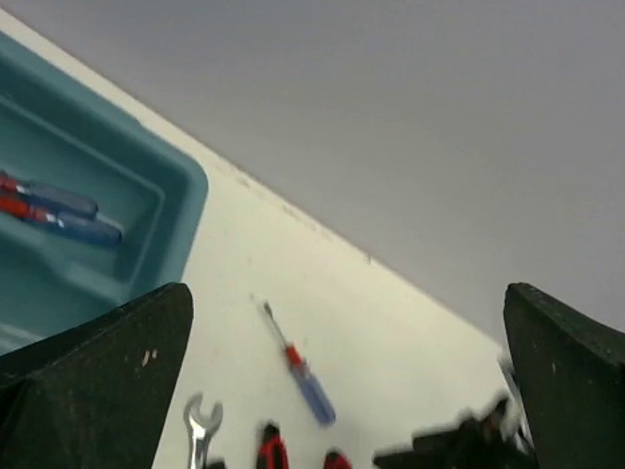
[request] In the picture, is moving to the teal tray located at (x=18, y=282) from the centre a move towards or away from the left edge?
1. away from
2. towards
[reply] 2.
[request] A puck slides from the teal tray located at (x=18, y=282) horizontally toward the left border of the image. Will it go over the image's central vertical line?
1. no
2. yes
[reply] 1.
